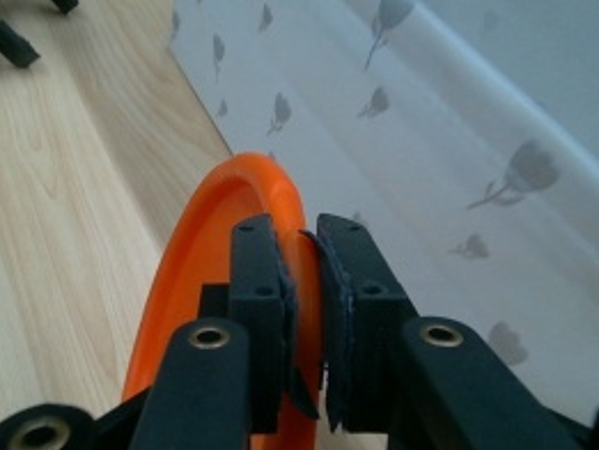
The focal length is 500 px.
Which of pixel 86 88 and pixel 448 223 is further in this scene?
pixel 86 88

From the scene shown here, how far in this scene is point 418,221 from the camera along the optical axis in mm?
241

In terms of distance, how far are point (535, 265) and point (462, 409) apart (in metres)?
0.15

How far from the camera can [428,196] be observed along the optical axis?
0.763ft

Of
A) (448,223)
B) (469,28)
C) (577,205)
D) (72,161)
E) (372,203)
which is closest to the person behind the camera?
(577,205)

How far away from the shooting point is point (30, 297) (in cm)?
29.2

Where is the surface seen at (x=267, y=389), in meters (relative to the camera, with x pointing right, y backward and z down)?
(-0.005, -0.081, 0.027)

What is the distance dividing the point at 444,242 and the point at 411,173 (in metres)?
0.04

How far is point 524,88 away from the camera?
0.48 meters

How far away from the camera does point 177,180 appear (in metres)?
0.38

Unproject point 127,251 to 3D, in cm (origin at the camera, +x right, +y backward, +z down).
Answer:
(-11.7, -32.9, 1.8)

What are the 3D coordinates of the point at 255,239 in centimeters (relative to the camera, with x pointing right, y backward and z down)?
(-1.0, -10.6, 0.3)

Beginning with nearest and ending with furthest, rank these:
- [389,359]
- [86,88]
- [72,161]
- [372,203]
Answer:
[389,359] < [372,203] < [72,161] < [86,88]

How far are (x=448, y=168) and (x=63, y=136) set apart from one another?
0.971ft

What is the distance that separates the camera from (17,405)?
0.26 metres

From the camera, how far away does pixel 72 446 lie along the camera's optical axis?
5.4 centimetres

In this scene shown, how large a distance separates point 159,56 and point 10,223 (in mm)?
224

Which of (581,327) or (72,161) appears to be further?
(72,161)

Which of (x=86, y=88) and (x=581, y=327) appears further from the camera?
(x=86, y=88)

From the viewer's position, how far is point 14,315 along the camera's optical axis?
0.28m

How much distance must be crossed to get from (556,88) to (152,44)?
0.37 meters

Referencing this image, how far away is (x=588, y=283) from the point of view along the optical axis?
182mm

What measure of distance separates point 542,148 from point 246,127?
0.23m
